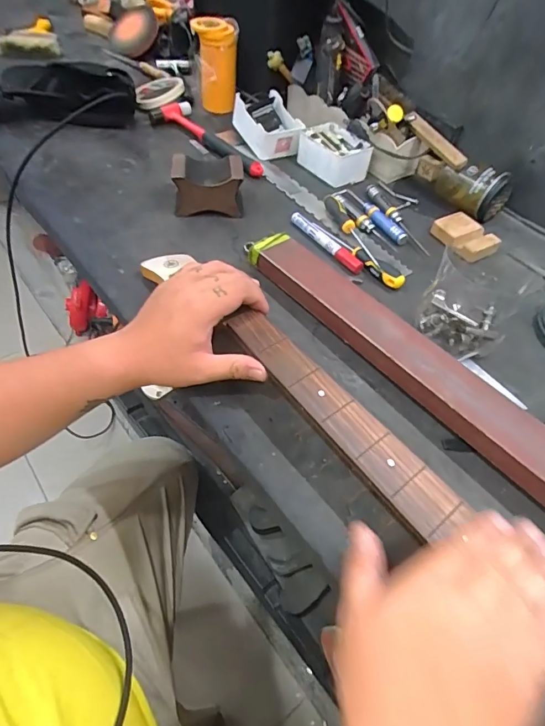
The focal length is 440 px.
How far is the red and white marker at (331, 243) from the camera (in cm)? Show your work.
Opposite edges: (293, 213), (362, 271)
Physical size parallel to the image plane ~ 11.9 cm
Size in pixels = sqrt((362 - 293)**2 + (271 - 213)**2) = 90 px
Depth = focal length * physical size / size in pixels = 440 * 11.9 / 90 = 58.2 cm
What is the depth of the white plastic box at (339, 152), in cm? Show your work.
Opposite edges: (300, 134), (367, 173)
Physical size parallel to the image plane ~ 12.3 cm
Size in pixels = sqrt((367 - 300)**2 + (173 - 134)**2) = 78 px
Depth = focal length * physical size / size in pixels = 440 * 12.3 / 78 = 69.4 cm
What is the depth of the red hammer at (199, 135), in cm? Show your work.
Opposite edges: (149, 113), (263, 174)
Physical size parallel to the image plane ~ 21.6 cm
Size in pixels = sqrt((263 - 149)**2 + (174 - 113)**2) = 129 px
Depth = focal length * physical size / size in pixels = 440 * 21.6 / 129 = 73.7 cm
